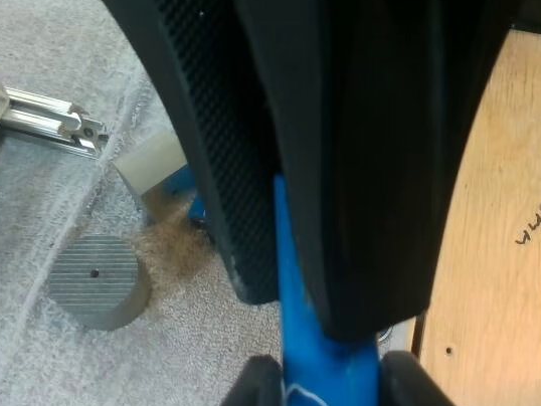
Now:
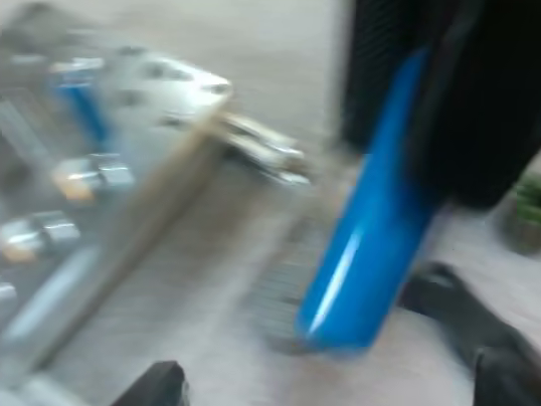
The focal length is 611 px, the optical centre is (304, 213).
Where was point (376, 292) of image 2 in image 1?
moved
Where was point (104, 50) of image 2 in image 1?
out of view
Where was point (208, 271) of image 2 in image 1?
[14, 265]
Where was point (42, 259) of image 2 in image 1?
out of view
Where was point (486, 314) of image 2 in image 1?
hidden
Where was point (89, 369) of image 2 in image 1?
out of view
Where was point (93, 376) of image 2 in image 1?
out of view
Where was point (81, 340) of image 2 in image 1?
out of view
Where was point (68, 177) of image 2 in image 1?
out of view
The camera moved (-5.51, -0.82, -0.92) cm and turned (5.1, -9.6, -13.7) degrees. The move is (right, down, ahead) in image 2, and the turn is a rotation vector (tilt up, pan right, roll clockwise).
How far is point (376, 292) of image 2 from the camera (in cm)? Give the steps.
Match in image 1: it moved, so can't triangulate
Depth ≈ 12.4 cm
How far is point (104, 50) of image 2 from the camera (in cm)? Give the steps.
Match in image 1: out of view, so can't triangulate
Depth ≈ 43.7 cm
